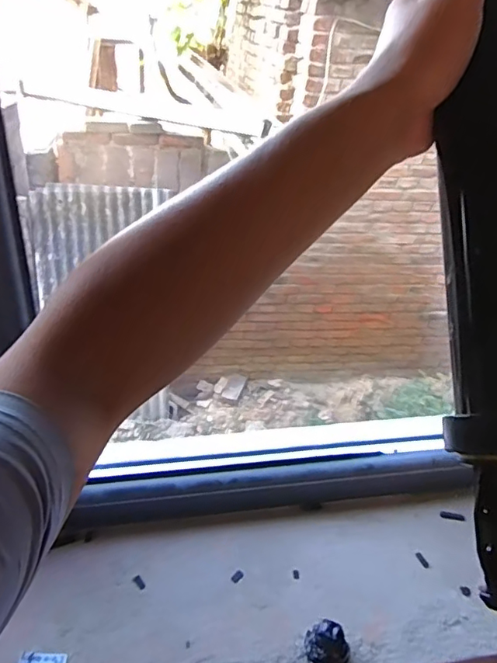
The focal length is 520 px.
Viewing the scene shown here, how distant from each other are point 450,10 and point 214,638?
0.629m

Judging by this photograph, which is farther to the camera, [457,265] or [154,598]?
[154,598]

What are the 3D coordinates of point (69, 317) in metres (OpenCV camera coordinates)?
(-0.102, -0.008, 0.293)

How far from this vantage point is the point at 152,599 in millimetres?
627

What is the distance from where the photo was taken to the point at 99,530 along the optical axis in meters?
0.700

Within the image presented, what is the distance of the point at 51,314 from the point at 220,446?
621 millimetres

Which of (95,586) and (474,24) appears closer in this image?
(474,24)

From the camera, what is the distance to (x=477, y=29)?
30.0 cm

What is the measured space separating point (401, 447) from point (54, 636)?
0.522 metres

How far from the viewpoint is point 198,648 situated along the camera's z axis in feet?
1.911

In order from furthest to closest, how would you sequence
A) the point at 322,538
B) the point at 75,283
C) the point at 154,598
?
the point at 322,538, the point at 154,598, the point at 75,283

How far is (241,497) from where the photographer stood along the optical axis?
2.379ft

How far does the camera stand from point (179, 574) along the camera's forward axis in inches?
25.83

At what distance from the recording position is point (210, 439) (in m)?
0.888

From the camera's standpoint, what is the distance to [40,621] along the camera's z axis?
595mm

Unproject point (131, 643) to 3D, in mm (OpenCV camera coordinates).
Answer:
(-134, 357, 584)

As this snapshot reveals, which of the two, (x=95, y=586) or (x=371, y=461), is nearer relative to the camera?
(x=95, y=586)

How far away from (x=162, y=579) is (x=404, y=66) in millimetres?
613

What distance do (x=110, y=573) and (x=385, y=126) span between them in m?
0.603

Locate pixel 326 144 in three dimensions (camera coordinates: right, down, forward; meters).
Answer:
(0.046, -0.109, 0.309)

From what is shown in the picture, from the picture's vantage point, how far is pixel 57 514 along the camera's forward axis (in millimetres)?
257

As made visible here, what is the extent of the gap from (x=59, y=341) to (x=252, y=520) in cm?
53.3

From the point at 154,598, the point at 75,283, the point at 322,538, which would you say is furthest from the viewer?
the point at 322,538
